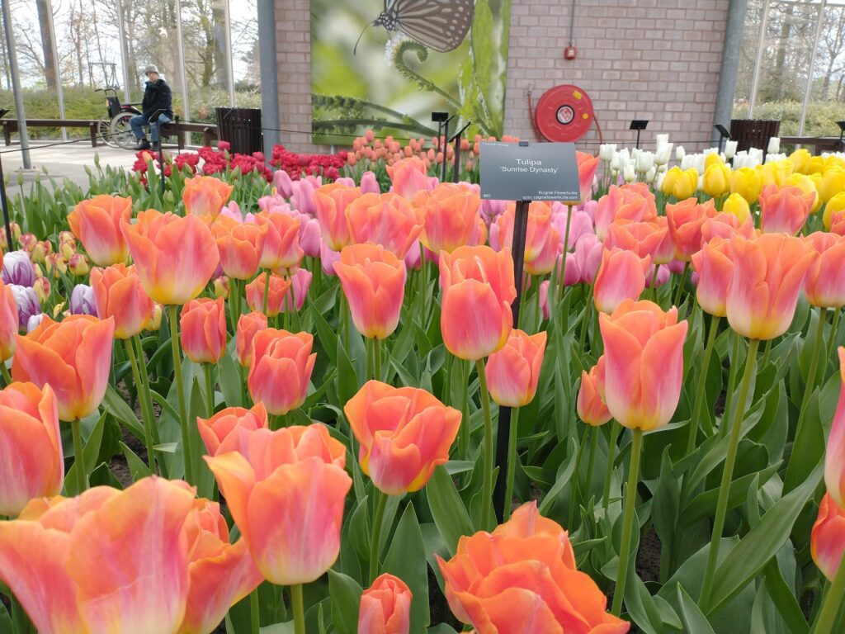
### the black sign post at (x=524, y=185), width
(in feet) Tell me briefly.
Looks like 0.5 ft.

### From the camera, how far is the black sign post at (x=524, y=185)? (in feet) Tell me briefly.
5.2 ft.

